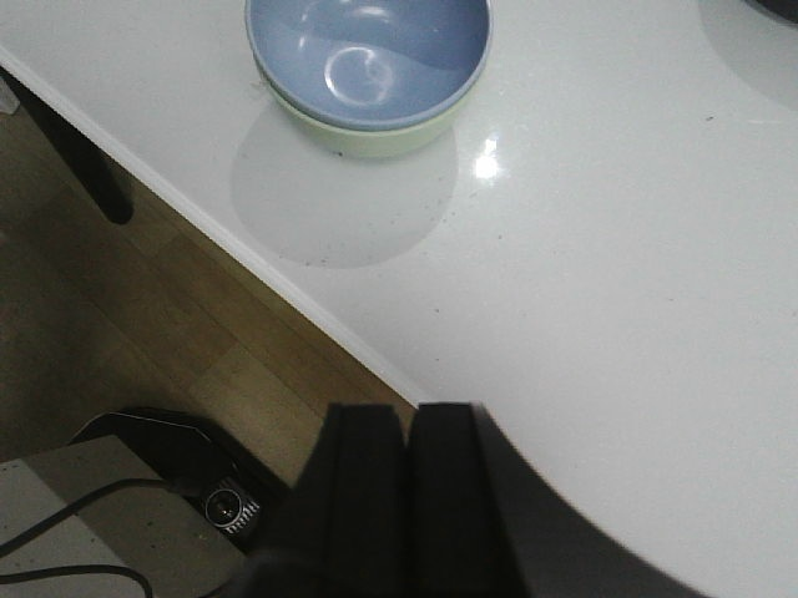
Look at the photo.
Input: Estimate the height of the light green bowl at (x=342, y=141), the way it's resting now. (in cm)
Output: 5.4
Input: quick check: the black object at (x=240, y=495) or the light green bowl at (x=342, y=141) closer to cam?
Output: light green bowl
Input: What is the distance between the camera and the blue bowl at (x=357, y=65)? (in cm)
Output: 39.2
